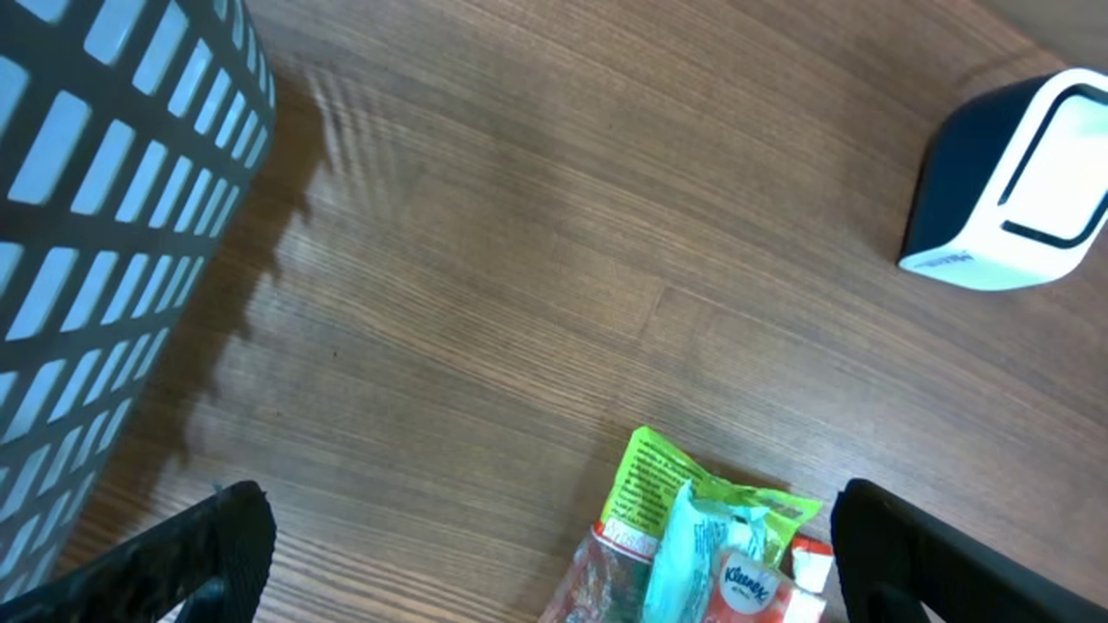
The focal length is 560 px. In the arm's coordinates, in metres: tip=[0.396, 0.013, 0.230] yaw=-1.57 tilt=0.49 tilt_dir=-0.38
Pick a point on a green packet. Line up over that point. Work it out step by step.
Green packet: at (655, 466)
Where the gripper would land: (472, 366)
Offset right in the picture: about 0.107 m
Offset up in the picture: about -0.059 m
Picture right, in the arm's axes = (cos(yaw), sin(yaw)) = (cos(-1.57), sin(-1.57)) = (0.001, -1.000)
Picture up, in the arm's axes = (-sin(yaw), cos(yaw)) = (1.000, 0.001)
Move = offset right * picture right + offset up * picture up = 0.107 * (0.001, -1.000) + (-0.059) * (1.000, 0.001) = (-0.059, -0.107) m
Target = tip + move = (0.396, 0.013) + (-0.059, -0.107) = (0.337, -0.094) m
Length of the move = sqrt((-0.059)^2 + (-0.107)^2) = 0.122 m
Lined up to begin with (within 0.02 m)? 0.122 >= 0.02, so no
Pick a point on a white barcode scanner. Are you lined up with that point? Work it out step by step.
White barcode scanner: at (1010, 208)
Where the gripper would land: (472, 366)
Offset right in the picture: about 0.307 m
Offset up in the picture: about 0.098 m
Picture right, in the arm's axes = (cos(yaw), sin(yaw)) = (cos(-1.57), sin(-1.57)) = (0.001, -1.000)
Picture up, in the arm's axes = (-sin(yaw), cos(yaw)) = (1.000, 0.001)
Move = offset right * picture right + offset up * picture up = 0.307 * (0.001, -1.000) + 0.098 * (1.000, 0.001) = (0.098, -0.307) m
Target = tip + move = (0.396, 0.013) + (0.098, -0.307) = (0.494, -0.294) m
Length of the move = sqrt(0.098^2 + (-0.307)^2) = 0.322 m
Lined up (within 0.02 m)? 0.322 >= 0.02, so no
